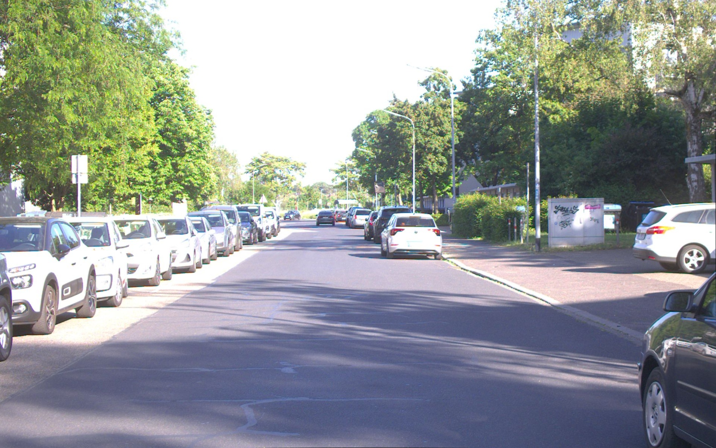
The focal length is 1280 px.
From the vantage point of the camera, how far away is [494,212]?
2143 inches

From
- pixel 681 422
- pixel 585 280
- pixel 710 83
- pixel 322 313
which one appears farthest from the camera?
pixel 710 83

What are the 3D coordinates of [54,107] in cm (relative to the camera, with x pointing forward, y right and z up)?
(4101, -967, 358)

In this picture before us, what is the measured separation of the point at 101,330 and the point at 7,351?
3.48 m

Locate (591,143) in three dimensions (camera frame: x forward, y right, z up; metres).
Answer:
(64.67, 11.93, 3.80)

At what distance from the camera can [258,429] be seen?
28.9 feet

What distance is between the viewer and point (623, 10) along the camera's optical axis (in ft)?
122

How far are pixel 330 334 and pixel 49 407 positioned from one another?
19.6 ft

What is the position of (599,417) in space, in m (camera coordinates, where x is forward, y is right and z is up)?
(9.46, 1.81, -1.45)

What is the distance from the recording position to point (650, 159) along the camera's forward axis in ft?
197

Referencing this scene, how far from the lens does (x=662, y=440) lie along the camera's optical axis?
8.02m

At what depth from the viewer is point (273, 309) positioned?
63.9 feet

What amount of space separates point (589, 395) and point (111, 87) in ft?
102

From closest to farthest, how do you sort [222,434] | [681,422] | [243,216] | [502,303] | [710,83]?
[681,422]
[222,434]
[502,303]
[710,83]
[243,216]

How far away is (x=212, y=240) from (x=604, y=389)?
27.8 m

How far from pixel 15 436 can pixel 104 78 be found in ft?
104

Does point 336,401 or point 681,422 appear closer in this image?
point 681,422

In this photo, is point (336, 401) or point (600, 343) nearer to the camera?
point (336, 401)

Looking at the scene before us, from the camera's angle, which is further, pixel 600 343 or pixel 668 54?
pixel 668 54

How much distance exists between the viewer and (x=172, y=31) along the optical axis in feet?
132

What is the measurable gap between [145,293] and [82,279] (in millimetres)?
6736

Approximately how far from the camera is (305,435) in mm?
8536

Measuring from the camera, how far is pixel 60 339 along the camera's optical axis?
605 inches
